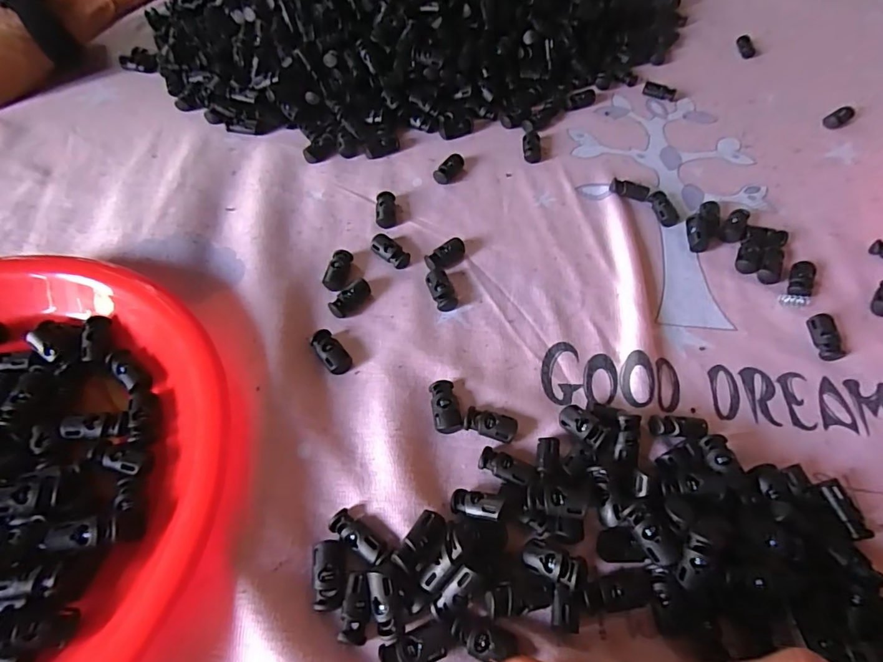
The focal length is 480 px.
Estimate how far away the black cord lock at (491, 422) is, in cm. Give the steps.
Endpoints: (466, 415), (516, 433)
Real size ≈ 2.8 cm
Apparent size = √((516 - 466)² + (433 - 415)²) = 53 px
Distance from the camera = focal length · real size / apparent size = 480 · 2.8 / 53 = 25.4 cm
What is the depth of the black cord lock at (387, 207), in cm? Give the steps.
Endpoints: (386, 191), (386, 229)
Real size ≈ 2.7 cm
Apparent size = 229 - 191 = 38 px
Distance from the camera = focal length · real size / apparent size = 480 · 2.7 / 38 = 34.1 cm
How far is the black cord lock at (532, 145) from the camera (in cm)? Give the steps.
Endpoints: (530, 131), (533, 164)
Real size ≈ 2.6 cm
Apparent size = √((533 - 530)² + (164 - 131)²) = 33 px
Distance from the camera = focal length · real size / apparent size = 480 · 2.6 / 33 = 37.8 cm
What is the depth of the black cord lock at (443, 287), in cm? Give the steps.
Endpoints: (432, 269), (451, 311)
Real size ≈ 2.8 cm
Apparent size = √((451 - 432)² + (311 - 269)²) = 46 px
Distance from the camera = focal length · real size / apparent size = 480 · 2.8 / 46 = 29.2 cm
